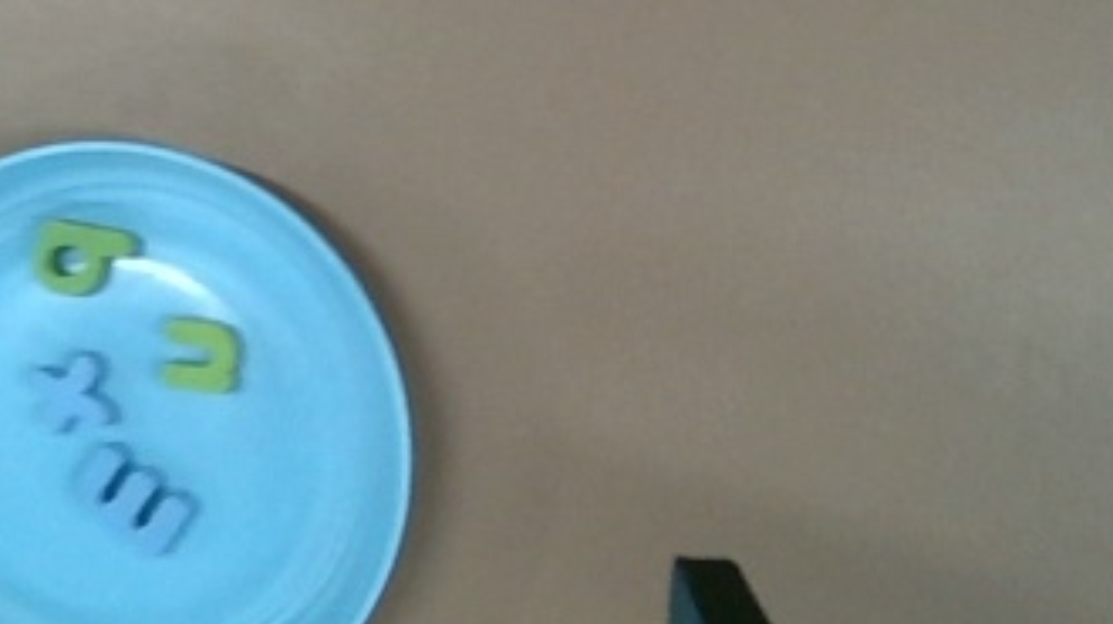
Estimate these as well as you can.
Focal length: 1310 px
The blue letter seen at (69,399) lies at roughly 0.435 m from the camera.
